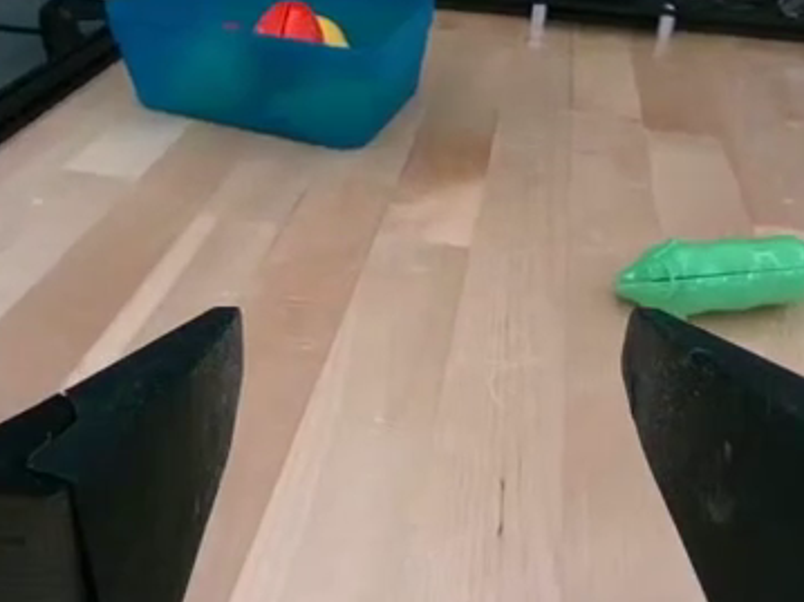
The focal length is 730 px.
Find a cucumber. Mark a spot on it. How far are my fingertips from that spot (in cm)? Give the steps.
Where the fingertips would meet: at (438, 342), depth ≈ 11.0 cm
Cucumber: at (690, 278), depth ≈ 30.0 cm
Ahead = object depth - fingertip depth = 30.0 - 11.0 = 19.0 cm
Right of the fingertips ≈ 12.3 cm
Down from the fingertips ≈ 0.7 cm
Distance = √(ahead² + right² + down²) = √(19.0² + 12.3² + 0.7²) = 22.6 cm
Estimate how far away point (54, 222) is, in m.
0.364
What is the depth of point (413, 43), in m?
0.446
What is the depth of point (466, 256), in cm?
34.7
